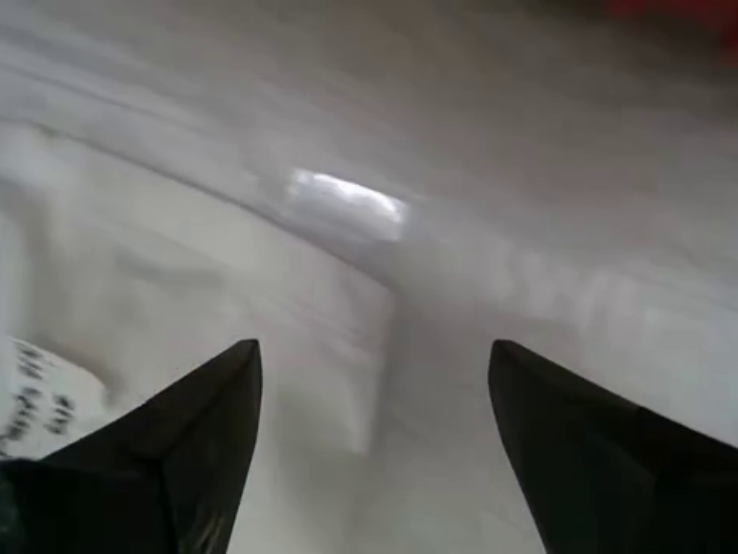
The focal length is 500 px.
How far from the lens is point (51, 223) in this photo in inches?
6.33

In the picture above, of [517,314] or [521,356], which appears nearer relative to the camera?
[521,356]

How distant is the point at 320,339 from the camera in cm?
15.9

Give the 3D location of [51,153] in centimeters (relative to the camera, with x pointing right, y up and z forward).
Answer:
(-10.9, 4.2, 16.1)

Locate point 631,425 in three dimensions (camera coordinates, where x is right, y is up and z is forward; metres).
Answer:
(0.036, -0.021, 0.071)

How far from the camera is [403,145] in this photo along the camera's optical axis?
0.16 meters

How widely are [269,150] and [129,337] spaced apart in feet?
0.26

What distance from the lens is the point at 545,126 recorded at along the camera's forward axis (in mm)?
159

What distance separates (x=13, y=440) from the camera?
160 mm

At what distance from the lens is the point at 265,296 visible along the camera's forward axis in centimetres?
15.9

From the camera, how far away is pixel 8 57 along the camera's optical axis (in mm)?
161

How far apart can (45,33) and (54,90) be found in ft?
0.07

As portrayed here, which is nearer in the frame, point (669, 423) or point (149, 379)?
point (669, 423)

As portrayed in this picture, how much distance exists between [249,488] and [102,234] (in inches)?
3.85

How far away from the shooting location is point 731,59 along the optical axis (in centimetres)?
15.8

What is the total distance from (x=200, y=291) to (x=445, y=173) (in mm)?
88
